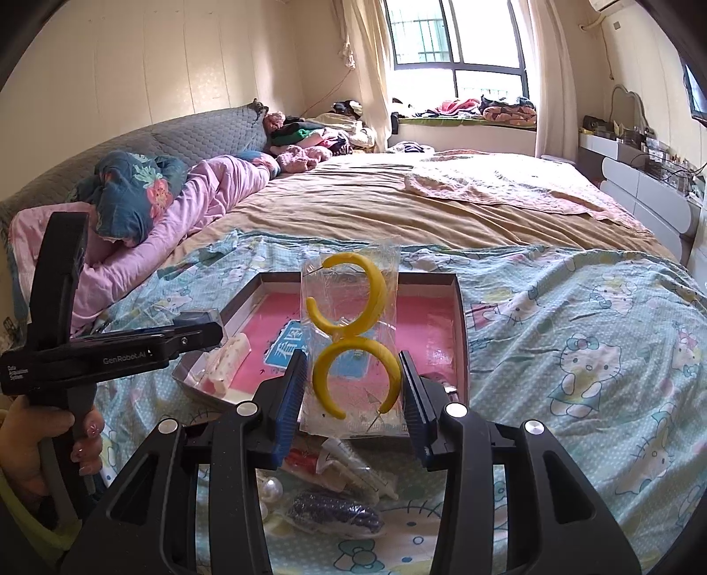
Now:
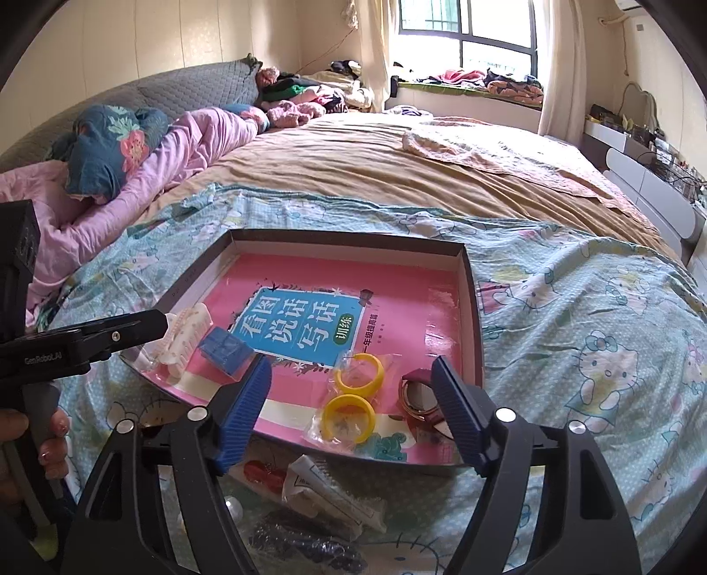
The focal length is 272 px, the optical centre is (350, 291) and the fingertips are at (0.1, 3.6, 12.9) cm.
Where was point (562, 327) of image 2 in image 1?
[544, 333]
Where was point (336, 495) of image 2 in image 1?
[358, 465]
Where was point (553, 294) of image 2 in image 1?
[536, 307]
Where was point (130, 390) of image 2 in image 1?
[177, 406]
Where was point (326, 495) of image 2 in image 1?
[351, 466]
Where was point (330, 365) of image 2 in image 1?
[351, 376]
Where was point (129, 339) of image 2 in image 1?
[195, 343]
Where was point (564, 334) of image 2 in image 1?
[546, 339]
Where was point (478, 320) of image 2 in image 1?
[466, 336]
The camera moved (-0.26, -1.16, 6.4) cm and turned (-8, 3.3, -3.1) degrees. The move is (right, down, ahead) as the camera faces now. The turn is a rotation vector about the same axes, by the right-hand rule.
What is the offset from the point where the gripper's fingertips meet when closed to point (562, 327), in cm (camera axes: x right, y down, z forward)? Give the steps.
Same point in image 1: (544, 333)
Lens distortion: too large to triangulate
Depth by eye ≈ 20.8 cm
Right of the camera ≈ 21.1 cm
Down from the camera ≈ 3.6 cm
From the fingertips = (right, down, depth) - fingertips = (21.1, 3.6, 20.8) - (0.1, 3.6, 12.9) = (21.0, 0.0, 7.9) cm
Between the fingers? no
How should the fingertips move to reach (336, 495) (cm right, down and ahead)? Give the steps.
Same point in image 1: (358, 465)
Lens distortion: too large to triangulate
Depth by eye ≈ 11.9 cm
Right of the camera ≈ -0.8 cm
Down from the camera ≈ 11.3 cm
From the fingertips = (right, down, depth) - fingertips = (-0.8, 11.3, 11.9) - (0.1, 3.6, 12.9) = (-0.9, 7.7, -1.0) cm
Between the fingers? no
